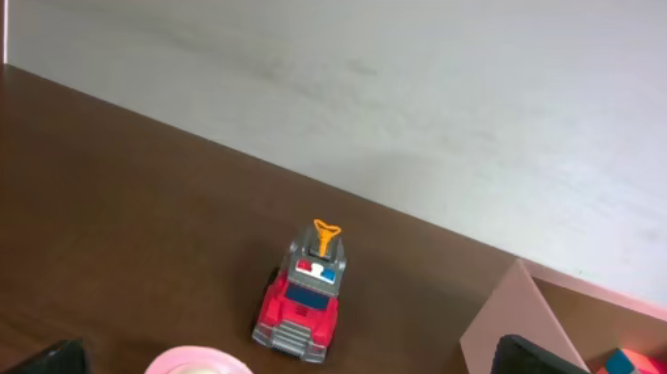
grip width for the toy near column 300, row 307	0.053 m
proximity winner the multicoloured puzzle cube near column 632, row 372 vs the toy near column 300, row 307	the toy
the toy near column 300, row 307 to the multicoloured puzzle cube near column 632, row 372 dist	0.305 m
